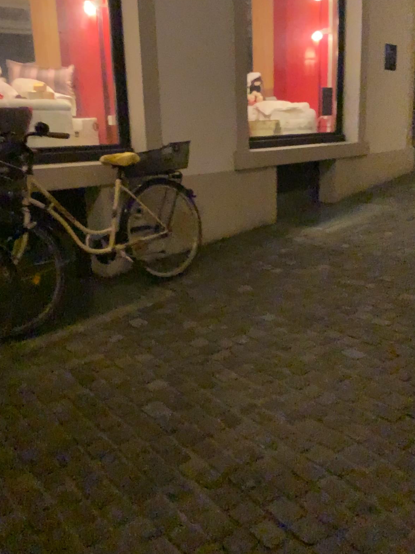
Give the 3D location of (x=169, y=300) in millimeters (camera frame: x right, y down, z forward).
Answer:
(-241, 146, 3611)

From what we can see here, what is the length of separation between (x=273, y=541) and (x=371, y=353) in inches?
51.7

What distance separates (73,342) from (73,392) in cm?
55

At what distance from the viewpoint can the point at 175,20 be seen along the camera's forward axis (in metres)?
4.18

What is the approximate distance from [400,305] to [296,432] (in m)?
1.42

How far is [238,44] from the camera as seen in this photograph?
4689 millimetres

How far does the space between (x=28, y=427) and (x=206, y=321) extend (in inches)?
48.2

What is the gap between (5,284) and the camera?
362 cm

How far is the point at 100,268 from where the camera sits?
4012 millimetres

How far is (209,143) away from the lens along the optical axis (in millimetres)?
4665

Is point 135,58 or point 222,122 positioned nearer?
point 135,58

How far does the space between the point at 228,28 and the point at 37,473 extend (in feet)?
12.4

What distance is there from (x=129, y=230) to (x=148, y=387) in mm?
1658

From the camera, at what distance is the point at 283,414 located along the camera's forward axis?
7.75 ft

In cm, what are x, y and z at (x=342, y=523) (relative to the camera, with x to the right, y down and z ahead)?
(42, 77, 179)

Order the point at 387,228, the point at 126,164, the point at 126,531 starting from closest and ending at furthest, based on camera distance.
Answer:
the point at 126,531 < the point at 126,164 < the point at 387,228

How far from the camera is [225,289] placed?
3736 mm

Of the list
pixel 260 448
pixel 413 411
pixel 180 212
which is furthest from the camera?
pixel 180 212

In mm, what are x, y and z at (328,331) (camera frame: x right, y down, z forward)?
(656, 296, 3062)

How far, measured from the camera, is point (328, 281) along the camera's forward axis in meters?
3.77

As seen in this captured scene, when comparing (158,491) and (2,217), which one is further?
(2,217)

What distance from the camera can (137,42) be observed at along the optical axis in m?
4.01

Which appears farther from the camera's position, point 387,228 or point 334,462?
point 387,228
